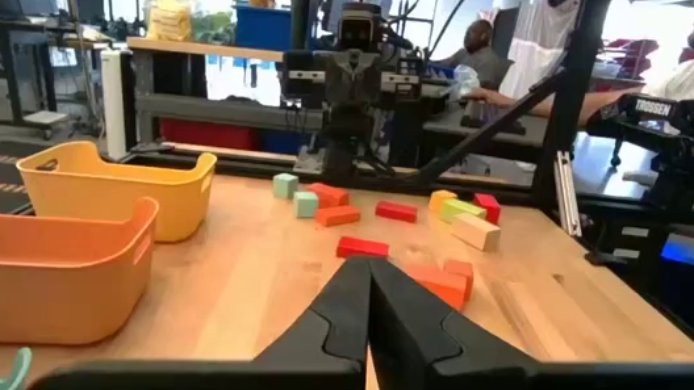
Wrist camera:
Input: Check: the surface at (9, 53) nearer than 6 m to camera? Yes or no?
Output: yes
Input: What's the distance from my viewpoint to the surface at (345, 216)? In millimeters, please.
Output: 553 mm
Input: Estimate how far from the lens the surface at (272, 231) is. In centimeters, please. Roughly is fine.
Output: 51 cm
